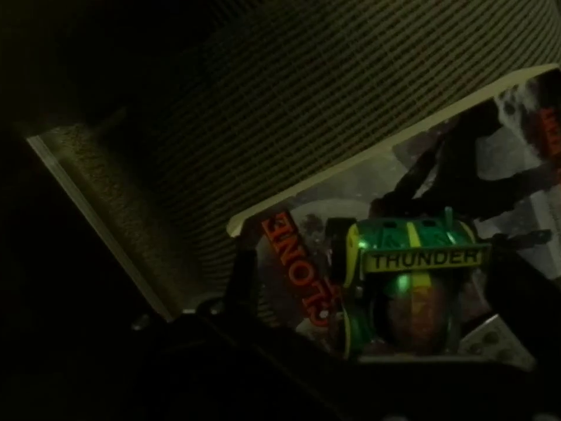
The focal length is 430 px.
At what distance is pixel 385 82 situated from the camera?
0.219 m

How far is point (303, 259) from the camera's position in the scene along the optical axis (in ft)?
0.688

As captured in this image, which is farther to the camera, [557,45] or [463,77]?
[557,45]

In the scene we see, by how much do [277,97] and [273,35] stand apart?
0.099 ft

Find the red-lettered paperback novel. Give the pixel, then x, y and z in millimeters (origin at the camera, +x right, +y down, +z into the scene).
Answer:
[432,175], at (72, -17, 201)

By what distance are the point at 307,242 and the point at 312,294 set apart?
28 millimetres

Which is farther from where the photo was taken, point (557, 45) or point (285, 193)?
point (557, 45)

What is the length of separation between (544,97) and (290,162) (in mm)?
124

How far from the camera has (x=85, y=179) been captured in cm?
89.5

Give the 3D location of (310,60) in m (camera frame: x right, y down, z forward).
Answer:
(0.015, -0.075, 0.216)

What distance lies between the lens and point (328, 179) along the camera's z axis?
20.0cm

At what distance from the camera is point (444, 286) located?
167 millimetres

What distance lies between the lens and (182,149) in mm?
248

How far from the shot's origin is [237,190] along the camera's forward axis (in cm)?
24.1

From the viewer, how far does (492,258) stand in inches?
6.08

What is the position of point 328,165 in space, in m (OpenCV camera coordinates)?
(0.025, -0.024, 0.225)

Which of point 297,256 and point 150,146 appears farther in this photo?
point 150,146

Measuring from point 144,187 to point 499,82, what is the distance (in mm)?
816
